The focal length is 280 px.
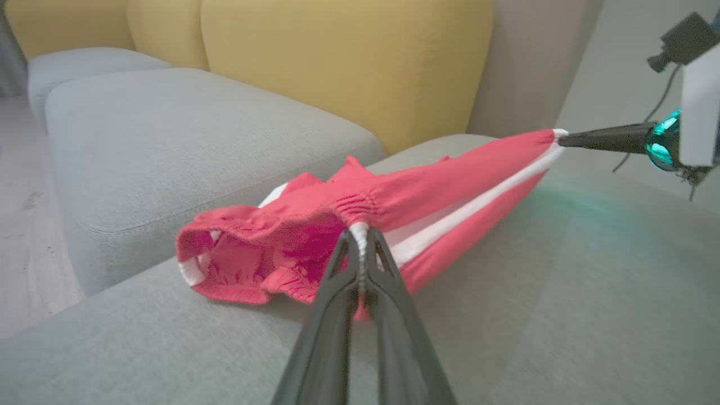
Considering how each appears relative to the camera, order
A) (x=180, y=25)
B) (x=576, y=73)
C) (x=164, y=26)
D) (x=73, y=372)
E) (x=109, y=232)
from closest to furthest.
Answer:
(x=73, y=372)
(x=109, y=232)
(x=576, y=73)
(x=180, y=25)
(x=164, y=26)

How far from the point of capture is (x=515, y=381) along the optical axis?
0.152 metres

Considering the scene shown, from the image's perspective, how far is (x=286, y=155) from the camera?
47.5 centimetres

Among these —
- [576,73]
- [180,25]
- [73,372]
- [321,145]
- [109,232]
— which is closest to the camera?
[73,372]

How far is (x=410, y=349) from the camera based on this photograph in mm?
60

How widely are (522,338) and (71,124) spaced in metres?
0.846

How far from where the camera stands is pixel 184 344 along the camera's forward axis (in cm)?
16.7

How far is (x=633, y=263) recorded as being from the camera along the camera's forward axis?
0.244 metres

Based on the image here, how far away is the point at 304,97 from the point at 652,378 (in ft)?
2.852

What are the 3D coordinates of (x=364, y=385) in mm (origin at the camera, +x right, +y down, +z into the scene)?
(3, 93, 148)

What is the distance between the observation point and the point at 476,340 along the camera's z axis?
0.172m

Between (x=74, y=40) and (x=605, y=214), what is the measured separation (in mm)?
2759

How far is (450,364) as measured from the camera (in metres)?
0.159

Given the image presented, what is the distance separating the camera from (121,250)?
0.324m

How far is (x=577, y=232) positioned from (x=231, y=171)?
1.480 feet

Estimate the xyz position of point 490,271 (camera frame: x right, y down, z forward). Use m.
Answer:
(0.105, 0.046, 0.221)

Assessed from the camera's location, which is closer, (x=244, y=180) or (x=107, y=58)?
(x=244, y=180)

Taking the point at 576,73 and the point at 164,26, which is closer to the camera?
the point at 576,73

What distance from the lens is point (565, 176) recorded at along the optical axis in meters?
0.392

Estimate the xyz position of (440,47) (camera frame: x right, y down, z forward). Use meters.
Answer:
(0.163, -0.341, 0.550)

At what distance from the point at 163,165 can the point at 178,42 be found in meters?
1.310

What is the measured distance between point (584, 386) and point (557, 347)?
24mm

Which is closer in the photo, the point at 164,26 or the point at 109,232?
the point at 109,232
